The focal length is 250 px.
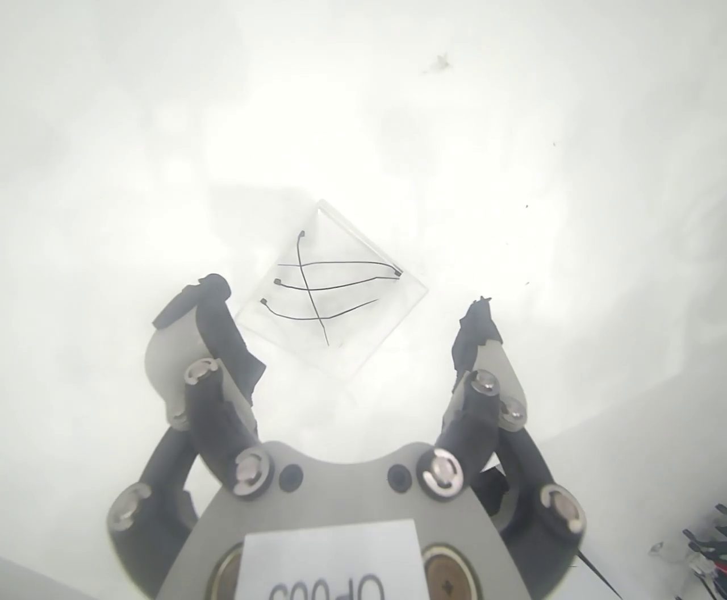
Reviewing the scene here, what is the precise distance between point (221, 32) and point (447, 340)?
27.1 cm

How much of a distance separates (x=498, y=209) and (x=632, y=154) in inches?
4.72

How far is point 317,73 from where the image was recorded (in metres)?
0.16

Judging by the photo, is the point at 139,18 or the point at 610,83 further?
the point at 610,83

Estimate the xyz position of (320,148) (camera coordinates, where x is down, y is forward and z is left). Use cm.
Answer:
(-10.1, 17.1, 2.0)

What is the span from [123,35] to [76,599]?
512 mm

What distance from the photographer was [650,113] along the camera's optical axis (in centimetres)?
19.8

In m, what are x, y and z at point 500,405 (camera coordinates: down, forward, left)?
(0.035, 0.082, -0.049)

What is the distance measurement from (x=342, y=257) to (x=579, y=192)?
20.5cm

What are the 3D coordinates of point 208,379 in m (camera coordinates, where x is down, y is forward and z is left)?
(0.025, 0.077, 0.043)

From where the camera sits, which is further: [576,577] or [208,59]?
[576,577]

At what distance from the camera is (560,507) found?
0.213 feet

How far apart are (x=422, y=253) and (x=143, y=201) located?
0.658ft

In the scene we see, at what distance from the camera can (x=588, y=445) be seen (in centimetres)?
33.7

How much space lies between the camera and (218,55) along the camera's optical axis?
149 millimetres

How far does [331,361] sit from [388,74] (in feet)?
0.71

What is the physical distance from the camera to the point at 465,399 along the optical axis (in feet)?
0.26

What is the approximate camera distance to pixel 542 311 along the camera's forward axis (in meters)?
0.25

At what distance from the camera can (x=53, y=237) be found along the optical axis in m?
0.16

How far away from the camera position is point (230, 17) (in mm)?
144

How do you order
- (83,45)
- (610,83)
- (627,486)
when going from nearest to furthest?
(83,45) < (610,83) < (627,486)

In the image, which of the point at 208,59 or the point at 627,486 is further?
the point at 627,486

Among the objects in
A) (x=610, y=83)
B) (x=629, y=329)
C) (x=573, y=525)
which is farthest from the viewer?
(x=629, y=329)
